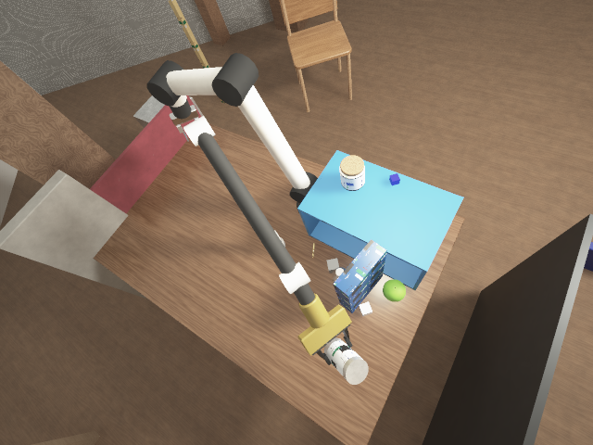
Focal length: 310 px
Of the jar at (352, 172) and the bottle at (346, 362), the lower depth value goes to the bottle.
In camera coordinates, pixel (112, 366) has a depth of 2044 millimeters.
Seen from the camera, pixel (485, 405) lies at a depth of 1029 millimeters.
In camera coordinates, pixel (363, 306) has a depth of 1152 millimeters.
The camera sees the box at (360, 275) at a depth of 938 millimeters.
